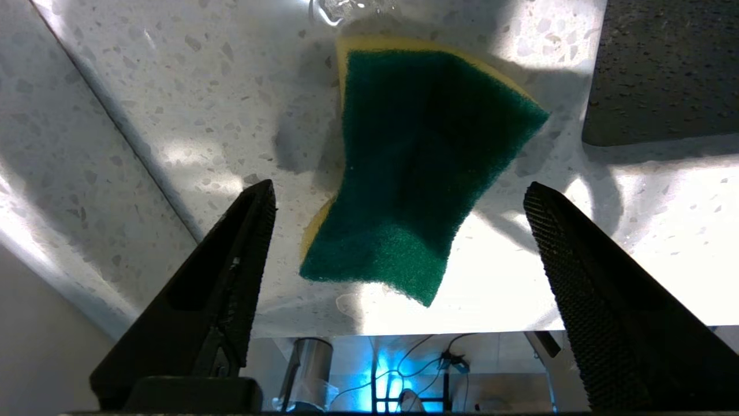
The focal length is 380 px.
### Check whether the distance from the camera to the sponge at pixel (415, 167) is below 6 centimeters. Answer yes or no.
no

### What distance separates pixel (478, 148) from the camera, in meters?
0.101

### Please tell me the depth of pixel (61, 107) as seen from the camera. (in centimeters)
11.3

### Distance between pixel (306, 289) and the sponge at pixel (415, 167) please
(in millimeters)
102

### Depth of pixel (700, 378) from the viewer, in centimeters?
6.3

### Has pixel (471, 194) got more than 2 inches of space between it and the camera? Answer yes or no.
yes

